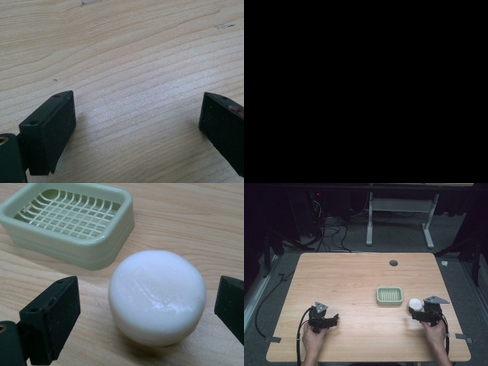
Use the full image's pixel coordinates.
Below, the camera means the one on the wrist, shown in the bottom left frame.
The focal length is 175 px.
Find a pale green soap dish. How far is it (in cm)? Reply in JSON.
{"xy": [66, 221], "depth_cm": 18.2}
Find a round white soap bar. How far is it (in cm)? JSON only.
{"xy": [157, 298], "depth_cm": 10.7}
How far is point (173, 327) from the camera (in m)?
0.100
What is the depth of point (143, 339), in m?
0.105
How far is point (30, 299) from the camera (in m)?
0.151
